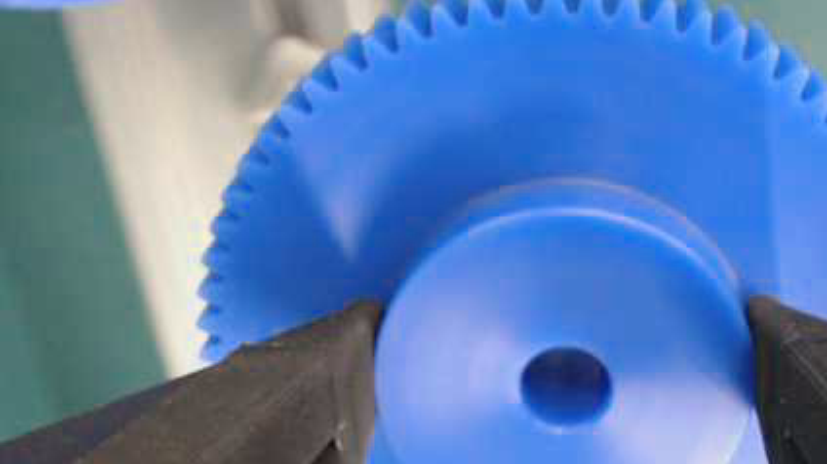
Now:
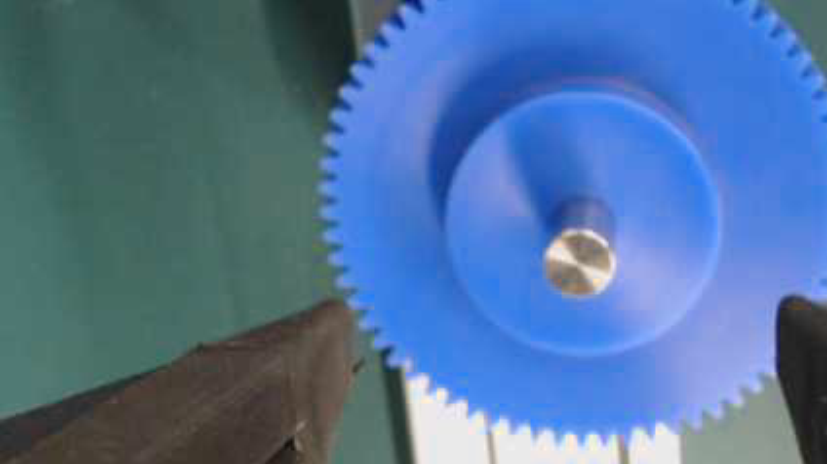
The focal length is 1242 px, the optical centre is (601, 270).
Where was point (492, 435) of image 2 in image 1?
hidden
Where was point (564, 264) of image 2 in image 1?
moved
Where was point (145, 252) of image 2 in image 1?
out of view
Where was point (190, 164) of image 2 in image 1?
out of view
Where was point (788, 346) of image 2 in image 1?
on the gripper
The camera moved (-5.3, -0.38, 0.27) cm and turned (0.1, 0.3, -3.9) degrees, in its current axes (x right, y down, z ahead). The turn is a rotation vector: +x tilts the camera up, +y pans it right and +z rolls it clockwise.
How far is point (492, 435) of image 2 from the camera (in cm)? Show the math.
Match in image 1: hidden, so can't triangulate
Estimated depth ≈ 29.6 cm
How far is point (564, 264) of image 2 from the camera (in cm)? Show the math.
Match in image 1: it moved, so can't triangulate
Estimated depth ≈ 20.5 cm
